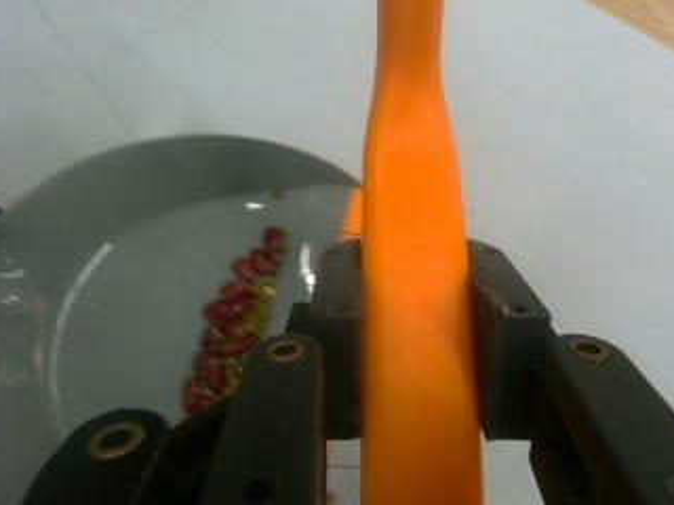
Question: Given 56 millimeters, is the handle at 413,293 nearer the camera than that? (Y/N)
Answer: N

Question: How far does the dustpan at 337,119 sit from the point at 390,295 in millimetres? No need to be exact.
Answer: dustpan not found

